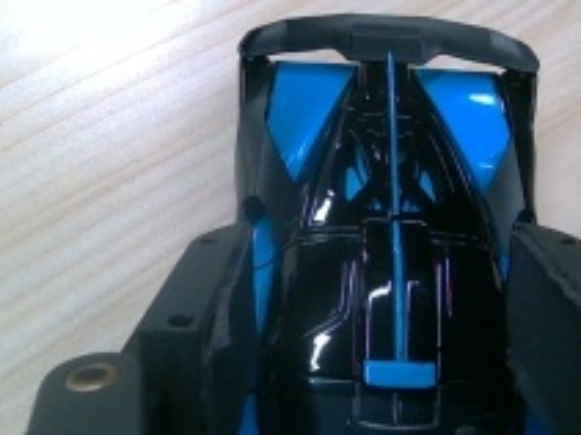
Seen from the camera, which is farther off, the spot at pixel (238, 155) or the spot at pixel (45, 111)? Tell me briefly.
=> I think the spot at pixel (45, 111).
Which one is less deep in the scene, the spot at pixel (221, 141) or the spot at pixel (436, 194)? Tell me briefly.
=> The spot at pixel (436, 194), it seems.
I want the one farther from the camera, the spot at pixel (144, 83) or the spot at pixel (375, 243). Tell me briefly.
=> The spot at pixel (144, 83) is more distant.
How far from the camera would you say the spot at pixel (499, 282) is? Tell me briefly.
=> Depth: 9.4 cm.
